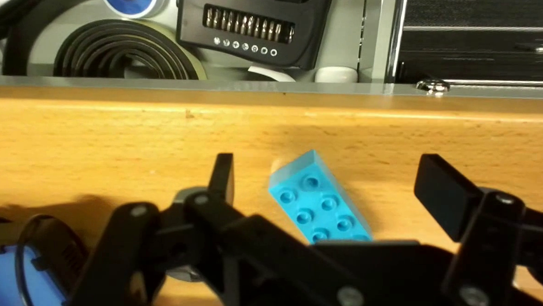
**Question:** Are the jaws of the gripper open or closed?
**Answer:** Open.

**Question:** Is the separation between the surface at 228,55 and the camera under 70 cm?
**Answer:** yes

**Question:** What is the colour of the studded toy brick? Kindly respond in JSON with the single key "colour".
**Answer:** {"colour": "blue"}

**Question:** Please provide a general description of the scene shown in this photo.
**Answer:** A toy building brick rests on a wooden surface between the dark jaws of a gripper. Behind it, a light-coloured area holds a coiled black item and a dark case containing a row of small metallic pieces.

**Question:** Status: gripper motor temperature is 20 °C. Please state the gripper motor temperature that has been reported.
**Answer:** The reported gripper motor temperature is 20 °C.

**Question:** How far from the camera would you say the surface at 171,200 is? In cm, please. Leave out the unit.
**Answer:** 22.9

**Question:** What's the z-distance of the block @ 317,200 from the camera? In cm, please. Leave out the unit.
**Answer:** 20.0

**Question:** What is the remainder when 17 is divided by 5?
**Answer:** The remainder when 17 is divided by 5 is 2.

